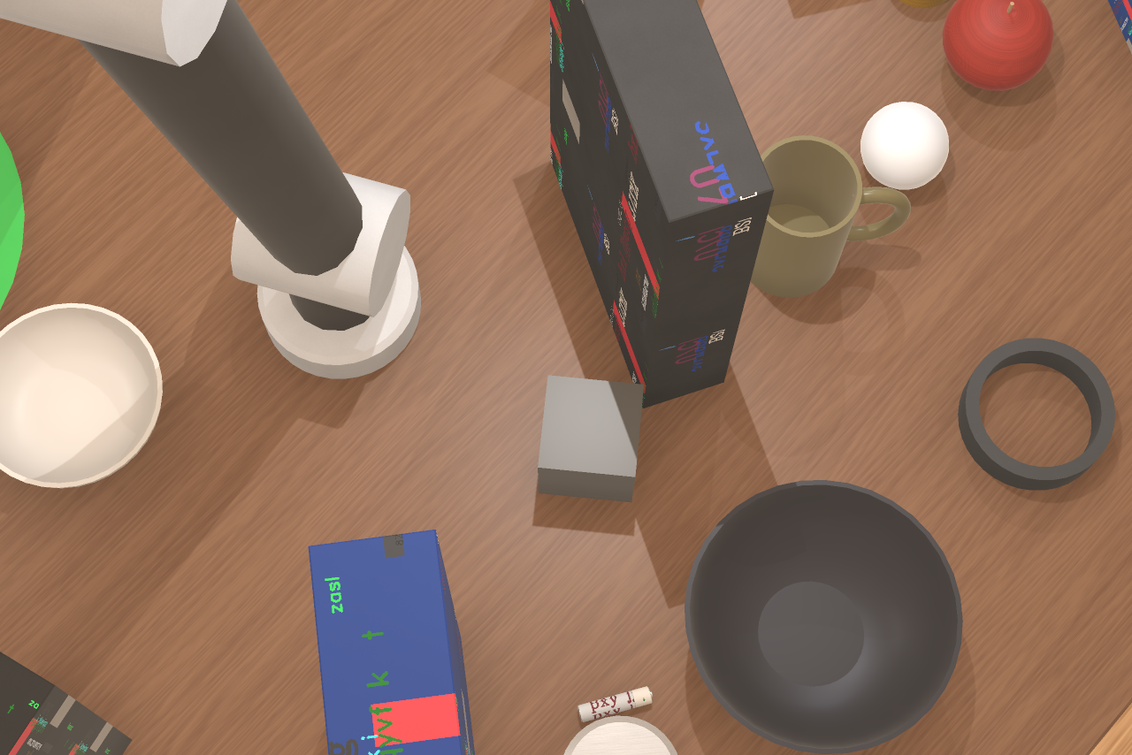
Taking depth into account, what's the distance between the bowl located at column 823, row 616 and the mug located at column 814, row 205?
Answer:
0.9 feet
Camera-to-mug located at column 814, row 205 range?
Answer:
4.2 feet
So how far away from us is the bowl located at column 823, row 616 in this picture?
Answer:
3.9 feet
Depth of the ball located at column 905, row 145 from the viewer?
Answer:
4.1 feet
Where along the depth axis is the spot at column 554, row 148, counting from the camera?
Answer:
4.1 feet
